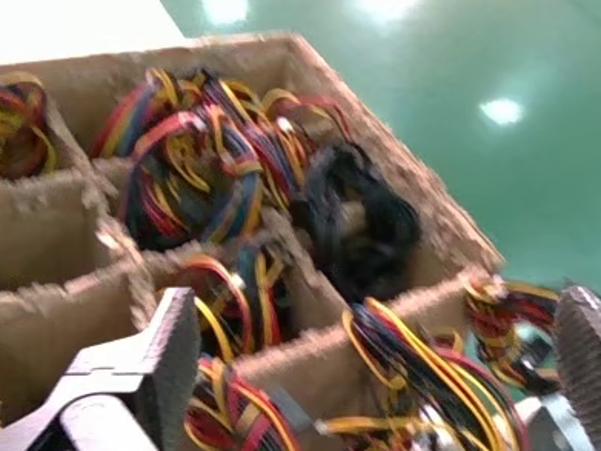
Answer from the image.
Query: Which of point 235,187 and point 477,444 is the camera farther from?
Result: Point 235,187.
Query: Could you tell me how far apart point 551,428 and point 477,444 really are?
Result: About 10.0 cm.
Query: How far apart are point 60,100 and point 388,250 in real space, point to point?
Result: About 23.7 cm.
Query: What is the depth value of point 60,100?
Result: About 45.7 cm.
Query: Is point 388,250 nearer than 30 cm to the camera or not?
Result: Nope.
